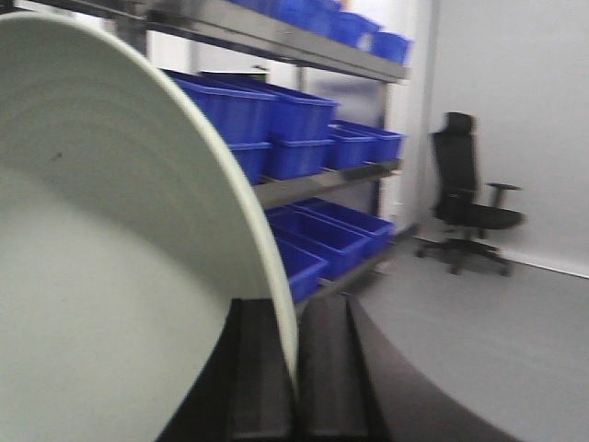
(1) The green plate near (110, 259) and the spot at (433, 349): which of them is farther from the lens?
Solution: The spot at (433, 349)
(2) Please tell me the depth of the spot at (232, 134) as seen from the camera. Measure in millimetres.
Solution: Approximately 1398 millimetres
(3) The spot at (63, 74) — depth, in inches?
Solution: Approximately 5.4 inches
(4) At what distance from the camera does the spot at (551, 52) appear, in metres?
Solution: Approximately 2.891 metres
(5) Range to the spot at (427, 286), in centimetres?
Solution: Approximately 268.5 centimetres
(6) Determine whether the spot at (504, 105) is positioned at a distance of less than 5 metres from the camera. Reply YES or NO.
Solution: YES
